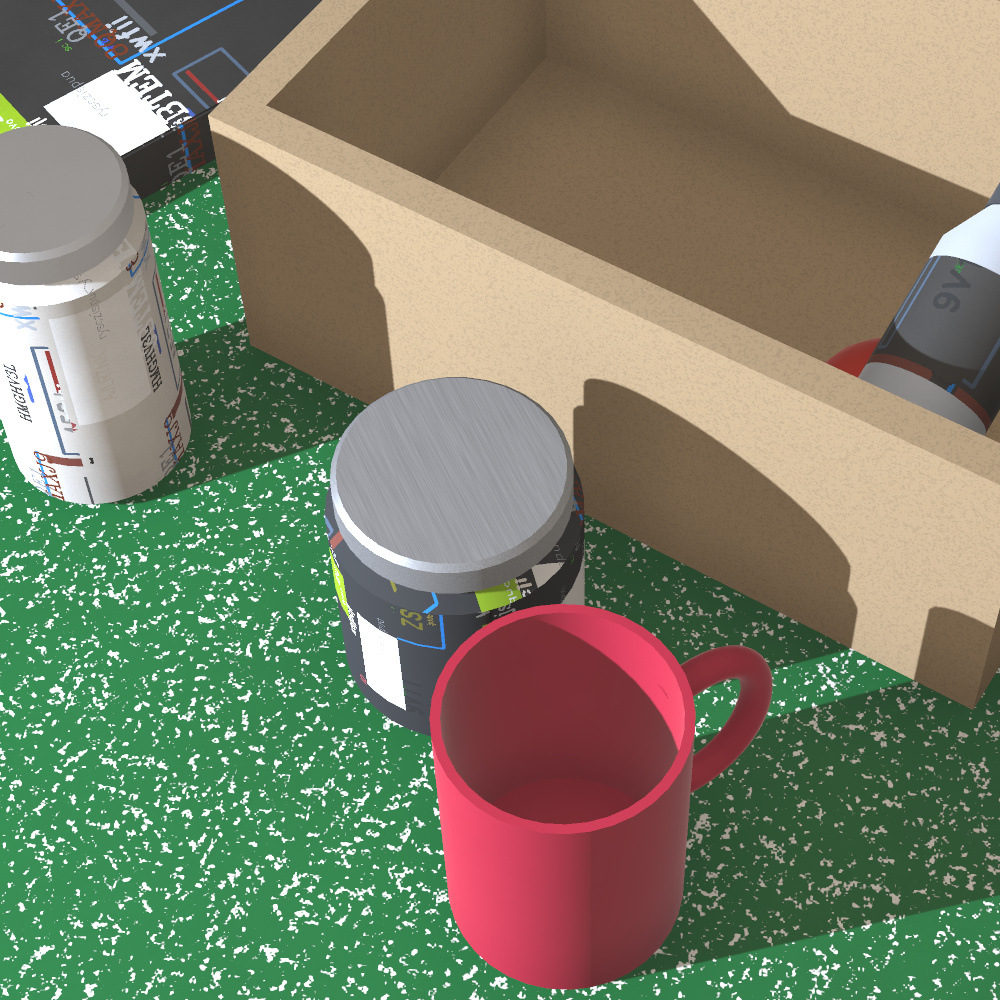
Are the camera and the mug at (x=573, y=757) separated by more than 30 cm? Yes
What's the depth to the jar at (x=83, y=323)? Give it in centimeters. Answer in a sentence. The depth is 74.8 cm.
Is point (x=86, y=255) more in the foreground than point (x=34, y=4)? Yes
What is the depth value of point (x=119, y=320)? Give it in centimeters. Answer in a sentence. Point (x=119, y=320) sits about 75.7 cm away.
Looking at this photo, what's the depth of point (x=207, y=507)? Give it in centimeters. Answer in a sentence. It's roughly 82.9 cm from the lens.
Along the viewing direction, how far away is point (x=910, y=554)? Give it in centimeters. Answer in a sentence. It's roughly 72.7 cm from the lens.
What's the camera depth reading for point (x=98, y=433)? Give it in centimeters. Answer in a sentence. I'd say 79.2 cm.
